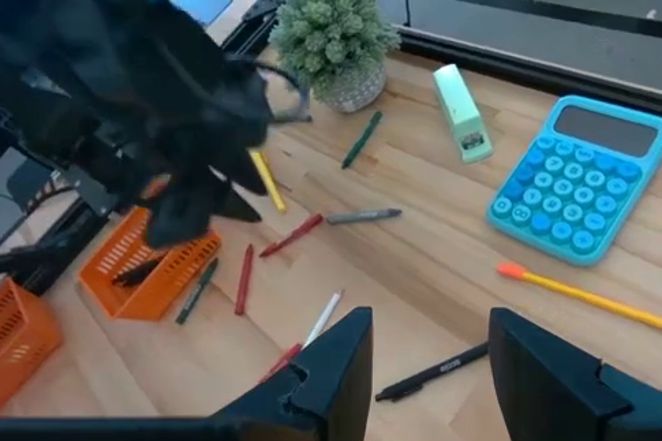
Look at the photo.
Prompt: Robot, how far forward along the gripper's pointing direction is the calculator at <582, 178> from your fingertips?
Response: 11.8 inches

Prompt: Is the calculator at <582, 178> on the gripper's right or left side?
Response: right

